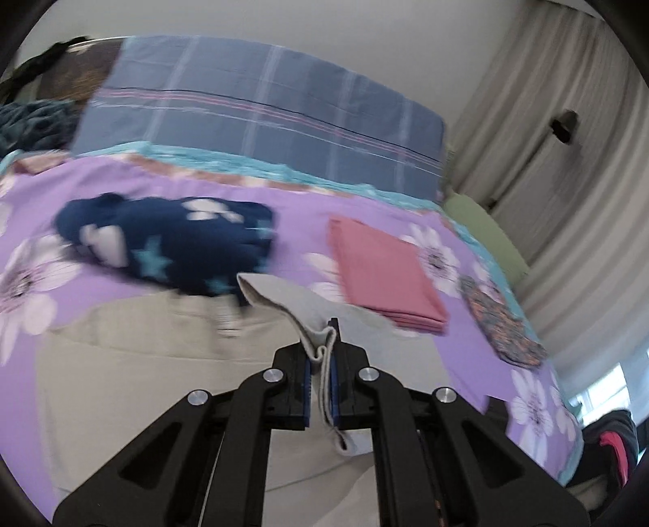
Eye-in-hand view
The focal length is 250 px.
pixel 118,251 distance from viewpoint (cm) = 24
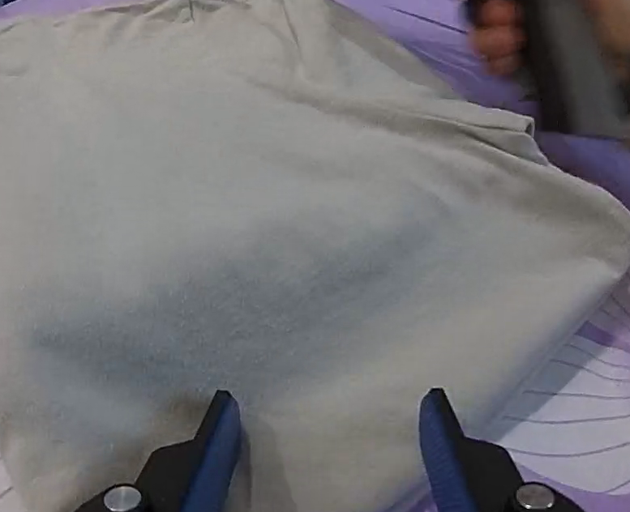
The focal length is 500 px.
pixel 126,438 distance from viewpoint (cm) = 11
